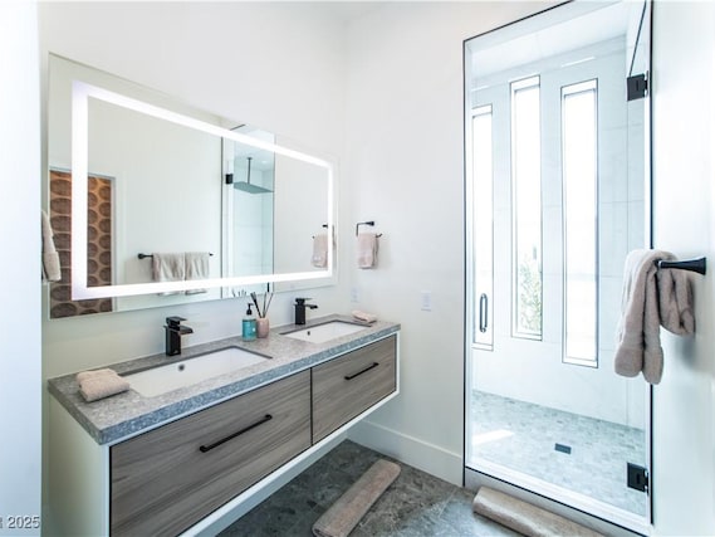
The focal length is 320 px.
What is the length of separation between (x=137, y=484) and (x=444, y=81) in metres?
2.35

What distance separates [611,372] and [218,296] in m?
2.88

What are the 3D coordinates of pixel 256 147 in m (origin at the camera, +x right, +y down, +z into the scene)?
(-0.57, -0.69, 1.86)

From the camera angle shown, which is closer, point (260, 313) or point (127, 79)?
point (127, 79)

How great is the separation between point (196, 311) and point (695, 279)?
1840mm

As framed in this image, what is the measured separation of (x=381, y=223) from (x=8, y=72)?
1.78m

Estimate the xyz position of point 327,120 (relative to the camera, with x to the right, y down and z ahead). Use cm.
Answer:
(-21, -106, 231)

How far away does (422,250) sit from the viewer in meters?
2.07

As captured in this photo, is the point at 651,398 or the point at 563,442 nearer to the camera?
the point at 651,398

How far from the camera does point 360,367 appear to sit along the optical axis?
1.77m

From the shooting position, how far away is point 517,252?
2.92 meters

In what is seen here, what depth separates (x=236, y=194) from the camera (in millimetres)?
1785

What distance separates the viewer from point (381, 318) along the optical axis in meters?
2.27

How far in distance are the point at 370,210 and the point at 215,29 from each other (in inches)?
51.4

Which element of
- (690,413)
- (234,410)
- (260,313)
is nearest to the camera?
(690,413)

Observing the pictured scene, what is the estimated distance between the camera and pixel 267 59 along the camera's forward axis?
6.25 feet

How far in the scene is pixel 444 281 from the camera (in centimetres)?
198

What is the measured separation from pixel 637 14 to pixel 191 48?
2199mm

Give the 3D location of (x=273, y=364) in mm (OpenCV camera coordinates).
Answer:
(-339, 389, 1323)

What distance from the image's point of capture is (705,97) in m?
0.65

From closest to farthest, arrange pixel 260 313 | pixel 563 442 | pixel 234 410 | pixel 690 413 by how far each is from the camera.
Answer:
pixel 690 413, pixel 234 410, pixel 260 313, pixel 563 442

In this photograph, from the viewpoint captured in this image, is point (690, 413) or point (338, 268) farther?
point (338, 268)

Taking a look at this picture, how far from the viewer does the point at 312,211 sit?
2278mm
